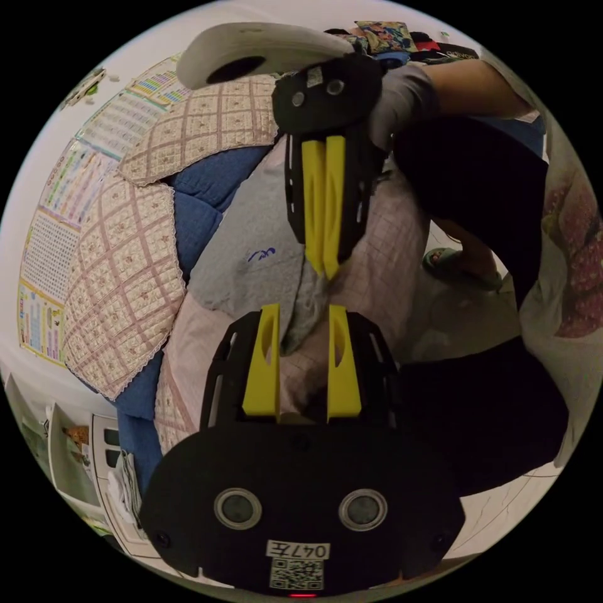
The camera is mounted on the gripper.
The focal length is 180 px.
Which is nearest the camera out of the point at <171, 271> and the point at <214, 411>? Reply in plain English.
The point at <214, 411> is closer.

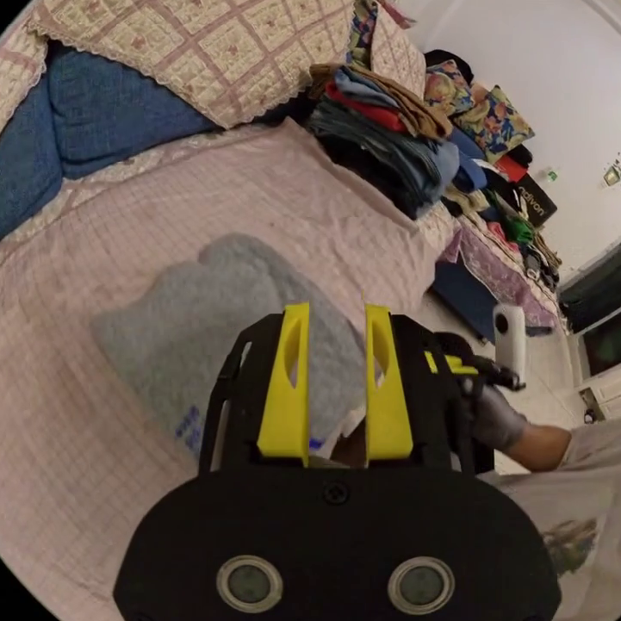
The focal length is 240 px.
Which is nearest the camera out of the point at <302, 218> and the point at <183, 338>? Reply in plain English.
The point at <183, 338> is closer.

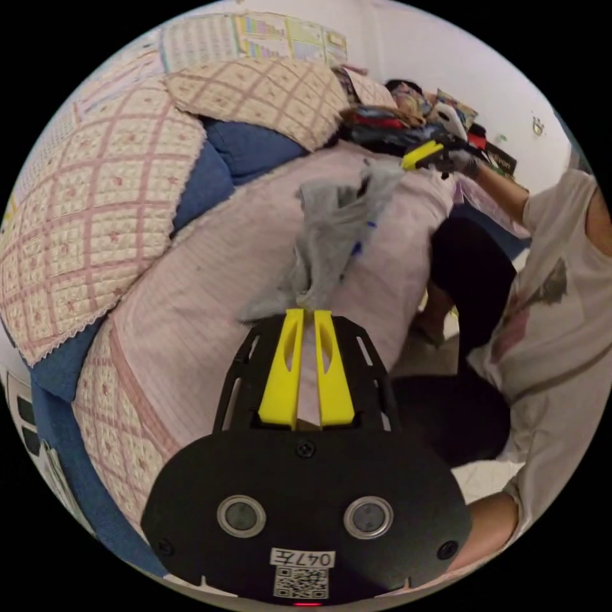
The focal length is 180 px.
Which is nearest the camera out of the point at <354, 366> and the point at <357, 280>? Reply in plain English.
The point at <354, 366> is closer.

